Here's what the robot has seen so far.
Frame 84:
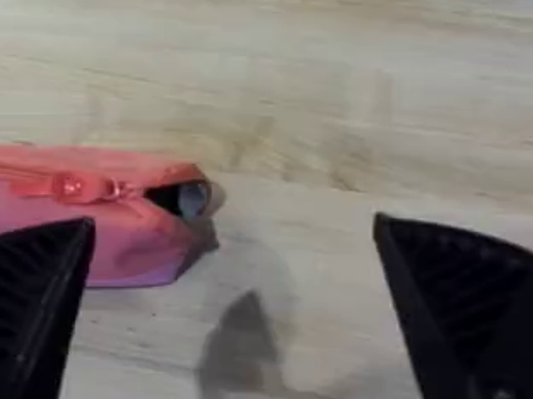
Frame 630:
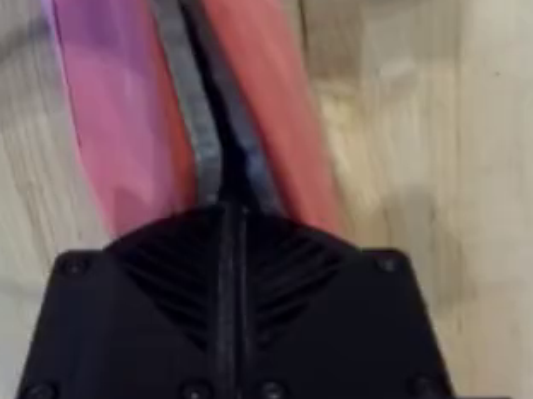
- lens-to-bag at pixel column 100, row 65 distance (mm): 199
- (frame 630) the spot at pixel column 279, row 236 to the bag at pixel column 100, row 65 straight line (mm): 82
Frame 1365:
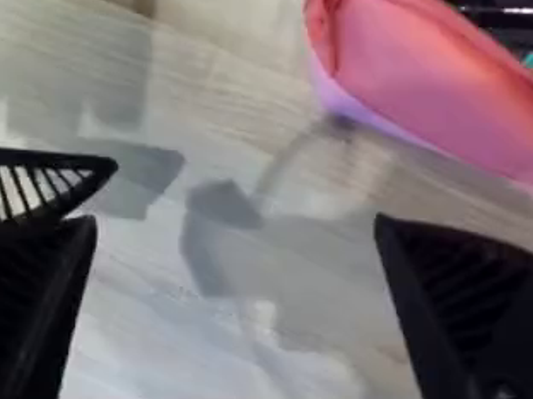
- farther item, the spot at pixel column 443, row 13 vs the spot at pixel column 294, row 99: spot at pixel column 294, row 99
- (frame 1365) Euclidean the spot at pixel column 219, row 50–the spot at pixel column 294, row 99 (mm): 51
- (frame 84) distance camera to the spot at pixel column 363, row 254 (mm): 408
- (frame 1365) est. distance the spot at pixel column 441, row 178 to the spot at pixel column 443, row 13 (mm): 114
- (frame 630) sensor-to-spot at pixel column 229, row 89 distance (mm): 196
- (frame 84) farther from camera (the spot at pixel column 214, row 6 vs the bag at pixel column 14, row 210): spot at pixel column 214, row 6
